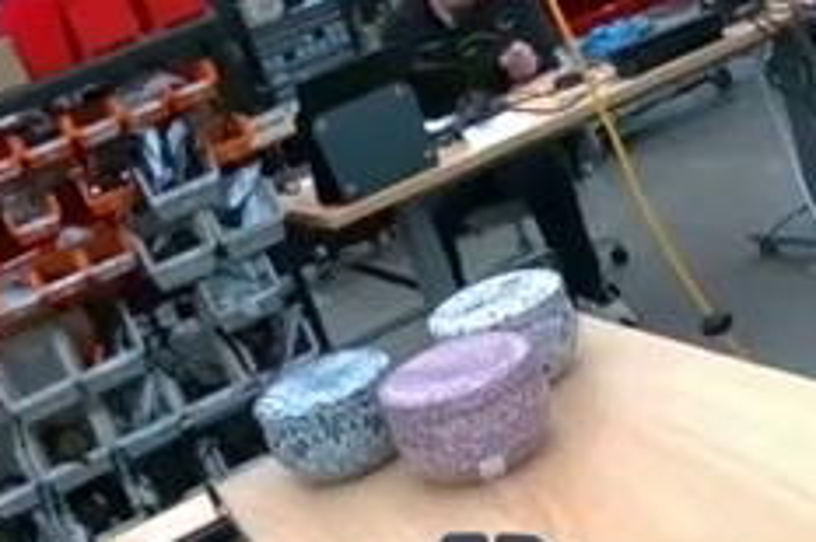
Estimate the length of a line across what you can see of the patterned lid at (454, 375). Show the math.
Actual size ≈ 5.8 cm
Opposite edges: (383, 399), (529, 350)
Apparent size = √((529 − 383)² + (399 − 350)²) = 154 px
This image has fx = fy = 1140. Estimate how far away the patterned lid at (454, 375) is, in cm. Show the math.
Distance = focal length × actual size / apparent size = 1140 × 5.8 / 154 = 42.9 cm
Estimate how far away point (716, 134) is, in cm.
485.2
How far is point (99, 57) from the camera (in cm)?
218.1
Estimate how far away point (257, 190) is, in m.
2.343
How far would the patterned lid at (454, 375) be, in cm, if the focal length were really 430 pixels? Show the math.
Distance = focal length × actual size / apparent size = 430 × 5.8 / 154 = 16.2 cm
